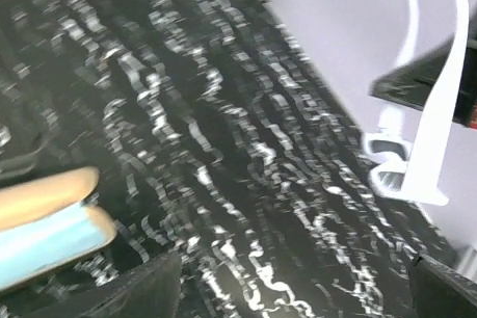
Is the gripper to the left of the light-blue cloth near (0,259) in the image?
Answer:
no
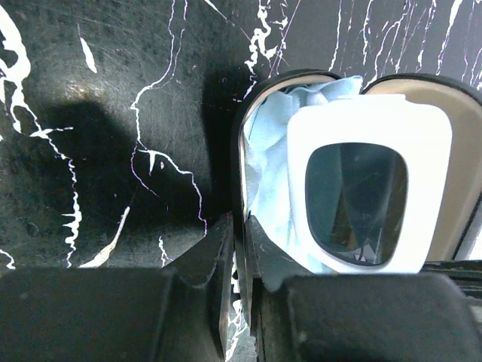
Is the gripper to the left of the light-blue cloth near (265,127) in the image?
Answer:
yes
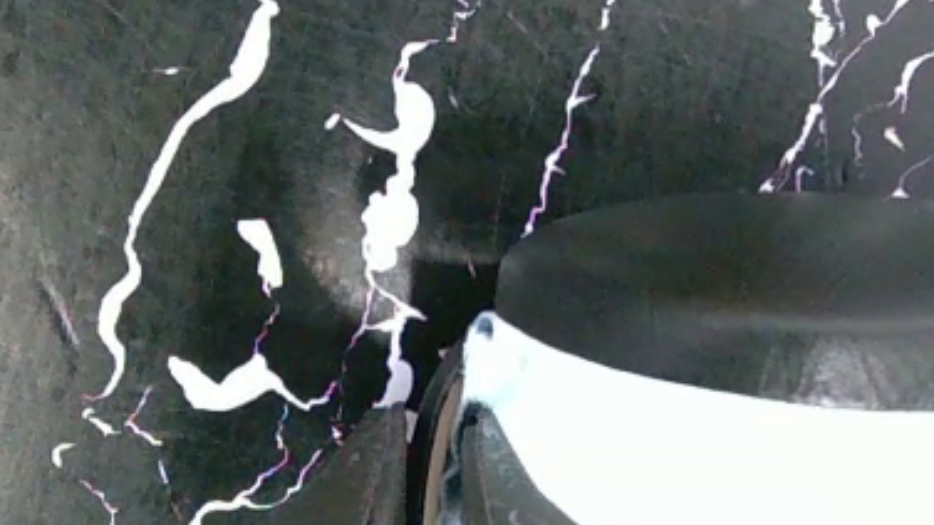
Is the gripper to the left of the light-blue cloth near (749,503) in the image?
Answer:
yes
